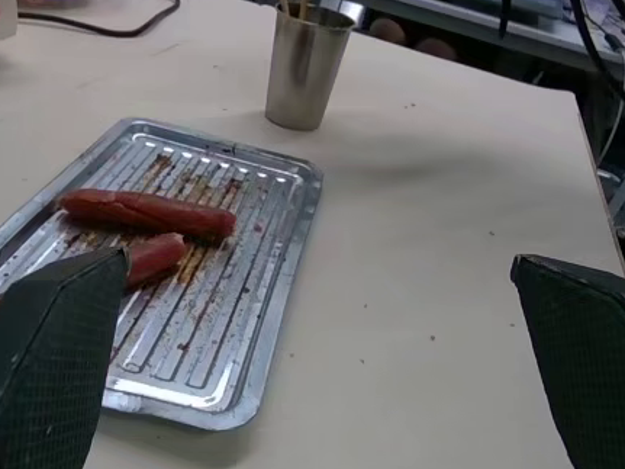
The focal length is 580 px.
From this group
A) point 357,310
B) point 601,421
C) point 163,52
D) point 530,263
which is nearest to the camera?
point 601,421

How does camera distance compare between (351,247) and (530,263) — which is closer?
(530,263)

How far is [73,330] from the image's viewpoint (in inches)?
2.93

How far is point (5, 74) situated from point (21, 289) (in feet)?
1.443

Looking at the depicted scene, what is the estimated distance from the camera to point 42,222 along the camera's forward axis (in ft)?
0.936

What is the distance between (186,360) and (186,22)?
21.27 inches

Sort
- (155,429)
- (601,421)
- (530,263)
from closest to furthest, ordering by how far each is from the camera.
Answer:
(601,421)
(530,263)
(155,429)

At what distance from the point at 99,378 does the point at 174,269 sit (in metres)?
0.197

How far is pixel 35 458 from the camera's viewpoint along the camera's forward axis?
2.51 inches

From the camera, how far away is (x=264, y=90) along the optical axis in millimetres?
533

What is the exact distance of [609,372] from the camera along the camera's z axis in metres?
0.075

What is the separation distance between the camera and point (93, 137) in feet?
1.250

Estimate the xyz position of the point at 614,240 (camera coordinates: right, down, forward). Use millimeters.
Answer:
(218, 4, 421)

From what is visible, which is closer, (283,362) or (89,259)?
(89,259)

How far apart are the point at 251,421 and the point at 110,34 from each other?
484mm

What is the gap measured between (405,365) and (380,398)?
0.026 meters

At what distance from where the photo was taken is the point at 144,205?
294 mm

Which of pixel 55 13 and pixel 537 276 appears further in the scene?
pixel 55 13

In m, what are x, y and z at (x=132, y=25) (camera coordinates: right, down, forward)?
(-0.198, -0.230, 0.617)

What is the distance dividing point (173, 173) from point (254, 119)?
0.431 ft

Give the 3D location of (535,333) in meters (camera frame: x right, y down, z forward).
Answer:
(0.037, 0.017, 0.097)

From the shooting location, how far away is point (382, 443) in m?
0.221

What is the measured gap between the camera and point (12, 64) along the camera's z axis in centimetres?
46.0
